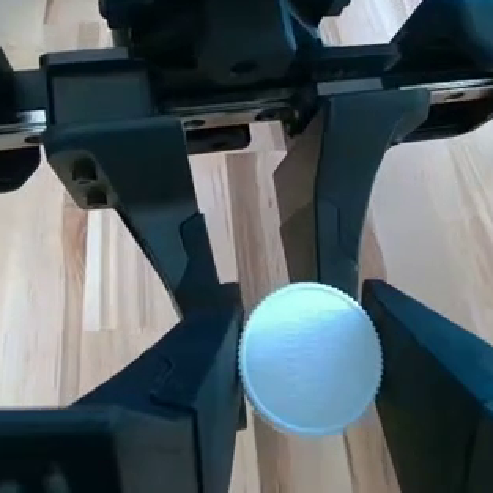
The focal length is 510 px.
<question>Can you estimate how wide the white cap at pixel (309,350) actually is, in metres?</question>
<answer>0.024 metres</answer>
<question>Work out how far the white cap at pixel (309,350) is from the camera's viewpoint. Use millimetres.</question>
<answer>87 millimetres</answer>
